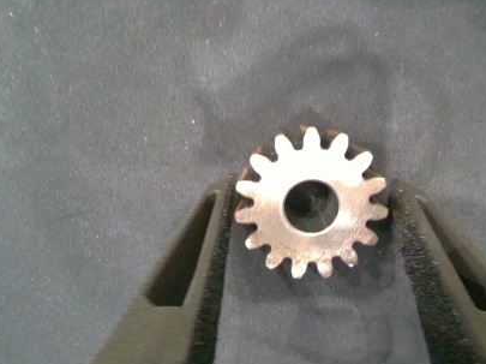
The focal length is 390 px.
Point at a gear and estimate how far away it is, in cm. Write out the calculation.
Location: (311, 210)
Edges: (308, 127), (313, 262)
Size in pixels = √((313 − 308)² + (262 − 127)²) = 135 px
Real size ≈ 3.9 cm
Distance = focal length × real size / size in pixels = 390 × 3.9 / 135 = 11.3 cm
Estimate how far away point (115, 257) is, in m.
0.133
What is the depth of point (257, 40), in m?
0.117
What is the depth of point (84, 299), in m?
0.137
